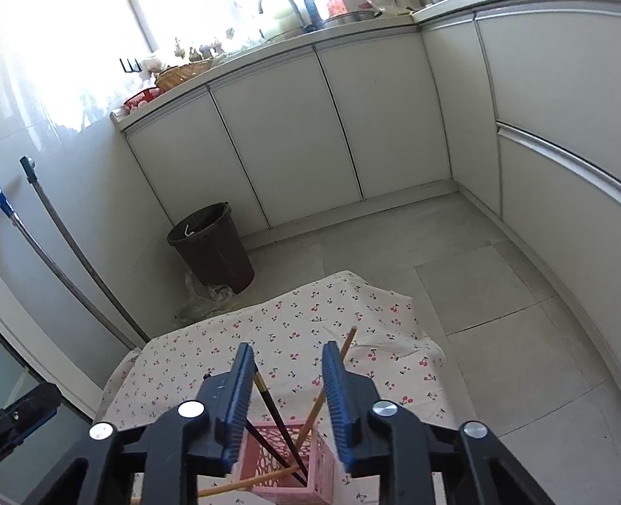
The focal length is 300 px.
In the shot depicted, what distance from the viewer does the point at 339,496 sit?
25.8 cm

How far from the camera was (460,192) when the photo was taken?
1.22 m

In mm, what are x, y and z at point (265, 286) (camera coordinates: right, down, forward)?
(-166, 127, 1109)

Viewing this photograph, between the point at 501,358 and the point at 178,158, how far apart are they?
1.25m

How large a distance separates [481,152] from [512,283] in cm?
42.5

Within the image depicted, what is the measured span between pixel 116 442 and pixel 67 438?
2.019 feet

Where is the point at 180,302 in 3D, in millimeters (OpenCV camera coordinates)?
(-517, 193, 1120)

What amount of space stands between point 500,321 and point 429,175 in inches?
28.09

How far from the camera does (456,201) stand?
3.863ft

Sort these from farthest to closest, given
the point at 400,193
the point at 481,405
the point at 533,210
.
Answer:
the point at 400,193
the point at 533,210
the point at 481,405

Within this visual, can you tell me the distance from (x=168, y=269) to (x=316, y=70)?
0.94 meters

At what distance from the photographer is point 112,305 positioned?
2.455 feet

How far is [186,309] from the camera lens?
3.522 feet

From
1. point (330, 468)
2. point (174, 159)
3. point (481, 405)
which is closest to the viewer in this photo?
point (330, 468)

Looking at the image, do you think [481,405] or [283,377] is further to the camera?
[481,405]

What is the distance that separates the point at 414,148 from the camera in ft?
3.64

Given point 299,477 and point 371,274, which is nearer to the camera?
point 299,477

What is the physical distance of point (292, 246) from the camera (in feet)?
4.22

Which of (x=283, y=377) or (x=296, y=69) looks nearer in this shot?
(x=283, y=377)

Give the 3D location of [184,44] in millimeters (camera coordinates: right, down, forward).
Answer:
(-676, -1198, 1305)

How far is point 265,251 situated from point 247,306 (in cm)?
34.5

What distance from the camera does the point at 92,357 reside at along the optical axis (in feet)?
1.94

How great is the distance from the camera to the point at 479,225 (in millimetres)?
1008
